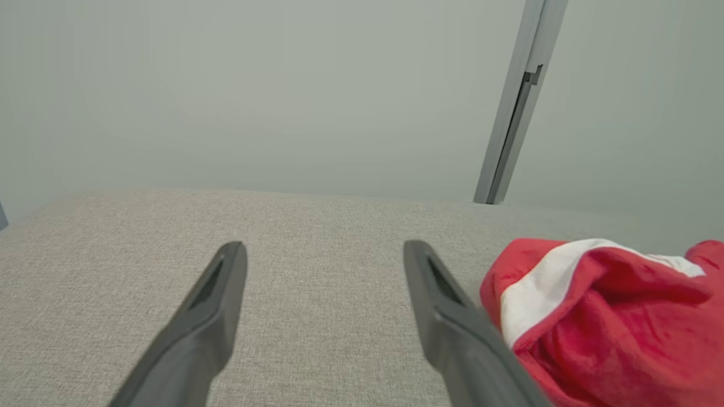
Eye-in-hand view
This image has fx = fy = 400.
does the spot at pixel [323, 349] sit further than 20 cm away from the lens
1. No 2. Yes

2

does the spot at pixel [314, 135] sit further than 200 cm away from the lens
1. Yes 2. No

2

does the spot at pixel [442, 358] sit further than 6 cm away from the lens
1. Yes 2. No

1

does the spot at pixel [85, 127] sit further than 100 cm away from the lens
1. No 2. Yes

1

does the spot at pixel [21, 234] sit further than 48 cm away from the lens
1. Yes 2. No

2

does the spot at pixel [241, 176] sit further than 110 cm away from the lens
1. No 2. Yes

1

